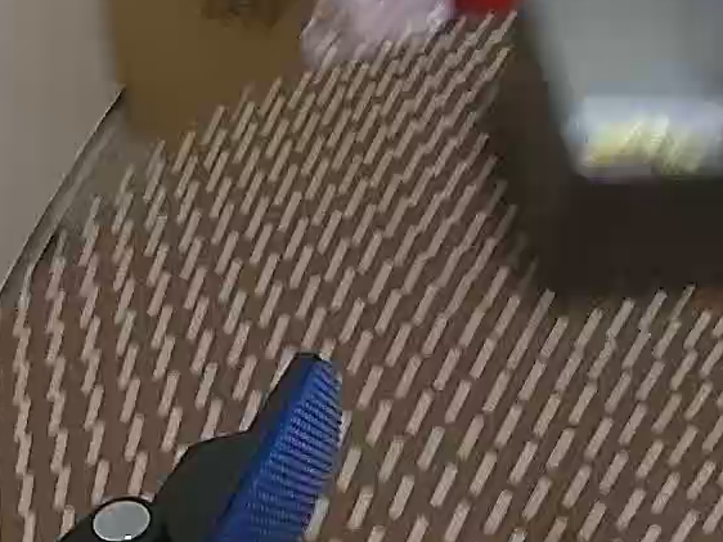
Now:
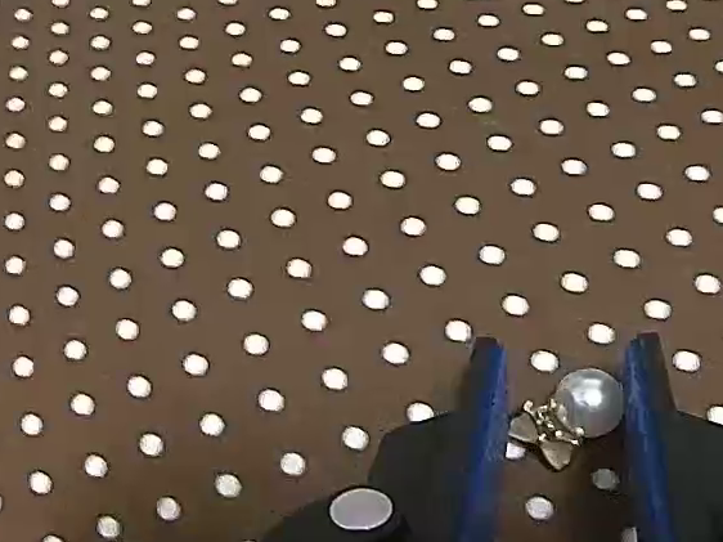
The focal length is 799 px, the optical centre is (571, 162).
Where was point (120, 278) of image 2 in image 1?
hidden
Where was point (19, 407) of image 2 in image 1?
out of view
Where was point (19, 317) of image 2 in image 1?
out of view
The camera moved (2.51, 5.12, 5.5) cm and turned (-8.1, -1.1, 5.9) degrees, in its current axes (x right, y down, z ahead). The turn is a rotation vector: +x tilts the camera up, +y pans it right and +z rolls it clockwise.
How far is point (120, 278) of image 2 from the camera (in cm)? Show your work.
Same point in image 1: hidden, so can't triangulate
Depth: about 13.8 cm
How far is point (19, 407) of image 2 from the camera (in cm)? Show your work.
Same point in image 1: out of view, so can't triangulate
Depth: about 11.6 cm
